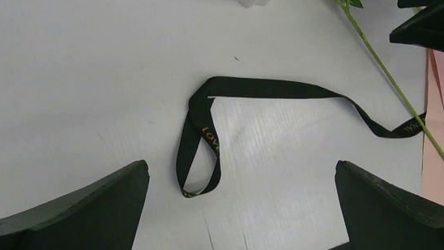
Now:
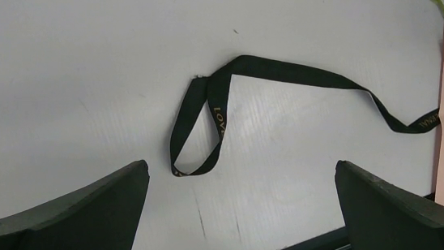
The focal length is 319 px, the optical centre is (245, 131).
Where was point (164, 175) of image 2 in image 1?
[175, 197]
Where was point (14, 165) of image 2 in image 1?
[38, 192]
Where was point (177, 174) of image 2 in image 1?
[186, 195]
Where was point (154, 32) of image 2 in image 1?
[160, 64]
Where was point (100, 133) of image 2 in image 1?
[114, 160]
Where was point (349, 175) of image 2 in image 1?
on the gripper
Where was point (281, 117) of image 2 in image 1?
[283, 137]
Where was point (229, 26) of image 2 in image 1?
[230, 54]
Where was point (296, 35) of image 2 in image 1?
[295, 58]
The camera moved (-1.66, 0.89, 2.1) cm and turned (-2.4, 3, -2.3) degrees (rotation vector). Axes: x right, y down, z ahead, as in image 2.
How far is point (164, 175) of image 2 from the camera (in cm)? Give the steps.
Same point in image 1: (175, 197)
Lens distortion: small
With the camera's turn undone = (175, 197) rotated by (2.4, -3, 2.3) degrees = (156, 181)
Shift in x = 156 - 164 = -8 px, too small to triangulate
Estimated depth ≈ 34.7 cm
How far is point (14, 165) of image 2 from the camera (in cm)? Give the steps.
Same point in image 1: (38, 192)
Lens distortion: small
With the camera's turn undone = (38, 192) rotated by (2.4, -3, 2.3) degrees = (13, 171)
Shift in y = 171 - 165 = 6 px, too small to triangulate
Estimated depth ≈ 30.0 cm
